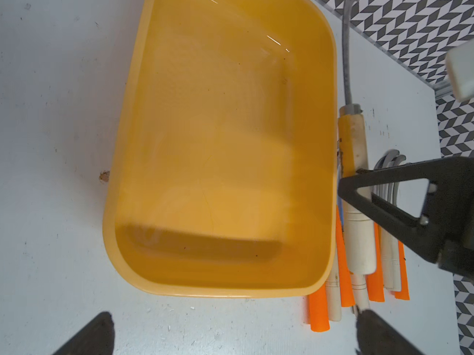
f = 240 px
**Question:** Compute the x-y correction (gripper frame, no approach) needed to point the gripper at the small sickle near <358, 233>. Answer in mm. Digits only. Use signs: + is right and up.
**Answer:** [124, -52]

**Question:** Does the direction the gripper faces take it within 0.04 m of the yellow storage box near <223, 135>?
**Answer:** Yes

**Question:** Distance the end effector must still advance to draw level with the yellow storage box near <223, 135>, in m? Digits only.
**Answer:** 0.241

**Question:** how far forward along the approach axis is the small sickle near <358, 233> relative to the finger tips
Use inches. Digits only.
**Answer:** 4.2

